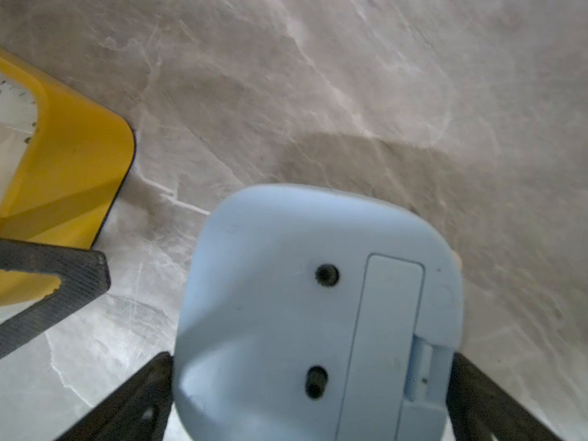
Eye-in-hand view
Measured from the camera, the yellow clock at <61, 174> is 118 millimetres away.
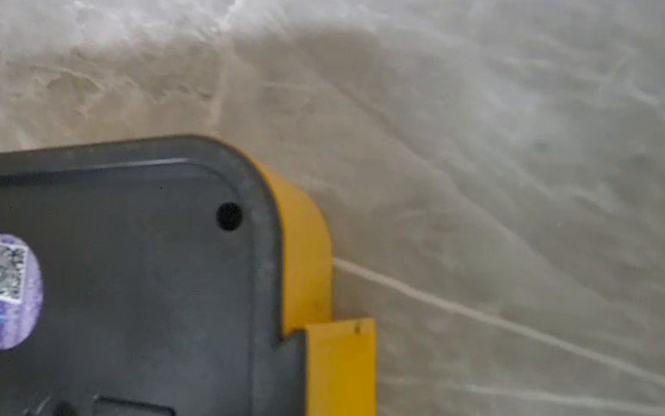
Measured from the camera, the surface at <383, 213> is 134 millimetres away.
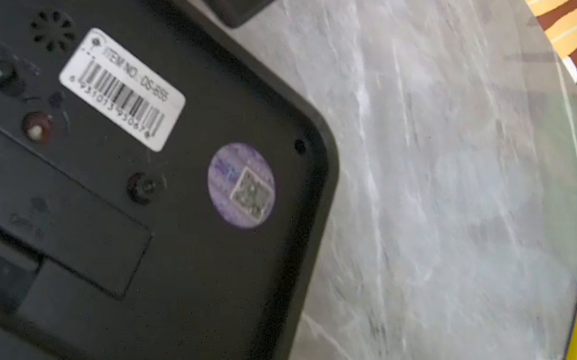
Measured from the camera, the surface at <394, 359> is 210 millimetres away.
